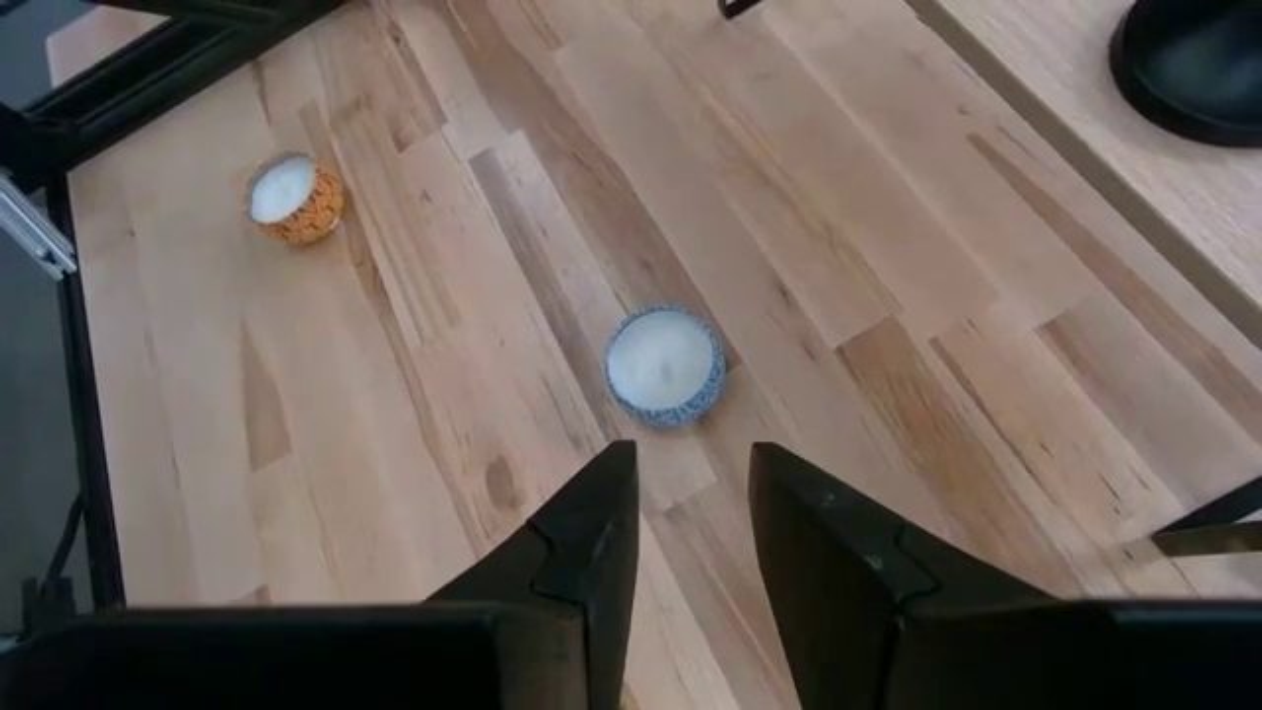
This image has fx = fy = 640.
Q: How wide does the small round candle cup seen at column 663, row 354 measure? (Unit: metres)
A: 0.064 m
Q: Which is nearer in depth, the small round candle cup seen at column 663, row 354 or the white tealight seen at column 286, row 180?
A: the small round candle cup
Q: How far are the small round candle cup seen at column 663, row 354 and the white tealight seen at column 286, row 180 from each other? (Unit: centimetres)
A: 29.9 cm
